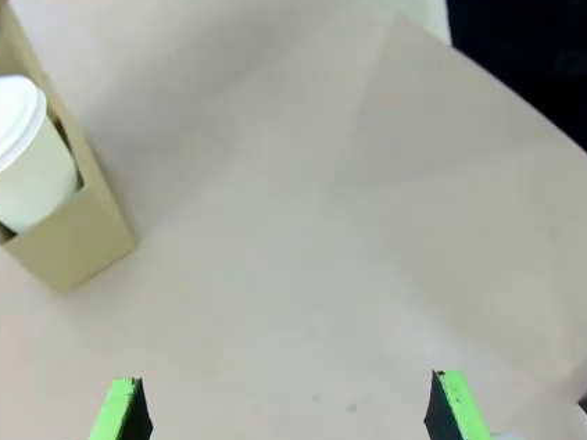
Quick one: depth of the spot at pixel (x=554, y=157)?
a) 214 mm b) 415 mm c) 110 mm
b
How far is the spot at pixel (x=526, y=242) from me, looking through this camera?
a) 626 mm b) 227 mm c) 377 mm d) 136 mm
c
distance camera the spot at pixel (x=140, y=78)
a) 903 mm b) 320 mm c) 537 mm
c
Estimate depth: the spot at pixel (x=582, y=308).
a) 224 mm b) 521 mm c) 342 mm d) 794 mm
c
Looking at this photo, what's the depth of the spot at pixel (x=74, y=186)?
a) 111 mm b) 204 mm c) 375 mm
c
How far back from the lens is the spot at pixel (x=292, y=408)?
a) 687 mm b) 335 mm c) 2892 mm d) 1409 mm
b
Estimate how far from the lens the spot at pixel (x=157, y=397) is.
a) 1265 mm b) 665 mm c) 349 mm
c
